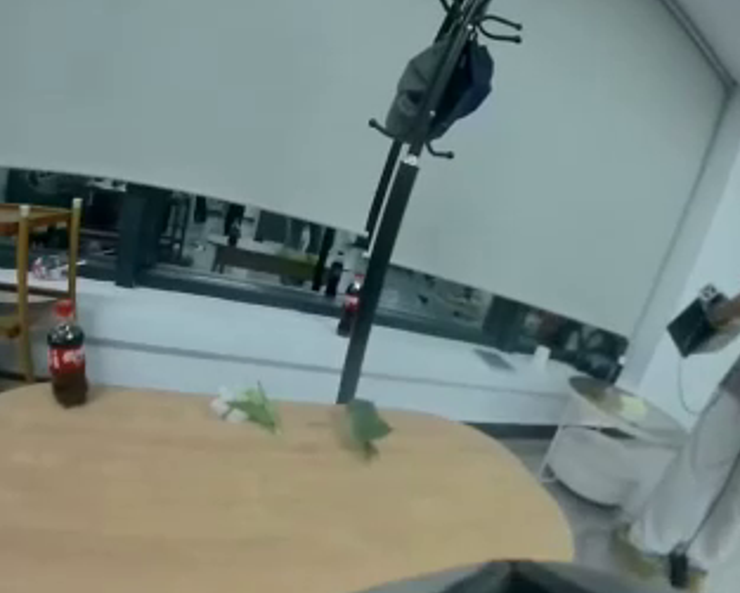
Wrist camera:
The depth of the tabletop @ (197, 520) is 0.37 metres.
From the lens, point (580, 282) is about 1.66 metres away.
Out of point (296, 324) and point (544, 305), closest to the camera is point (296, 324).
From where the picture was taken, point (495, 173) is about 1.44 metres away.
Point (587, 206) has a depth from the camera of 1.55 metres.
From where the picture was taken, point (431, 532) is about 0.40 metres away.
